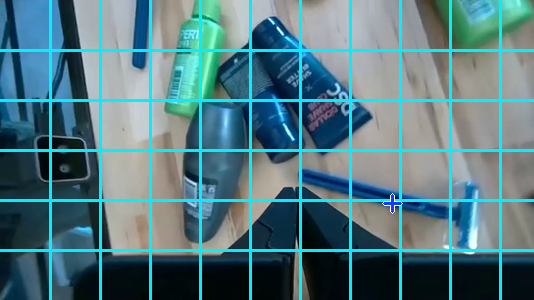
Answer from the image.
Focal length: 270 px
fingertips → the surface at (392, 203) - 4 inches
